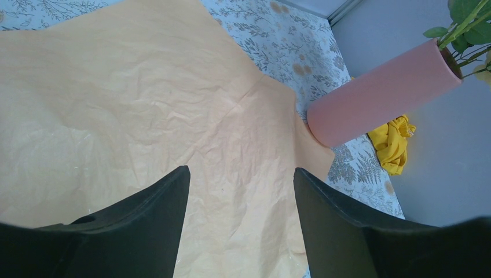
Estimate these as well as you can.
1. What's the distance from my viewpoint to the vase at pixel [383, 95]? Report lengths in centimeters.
About 45.2 centimeters
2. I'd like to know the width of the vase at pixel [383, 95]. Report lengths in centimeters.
About 10.0 centimeters
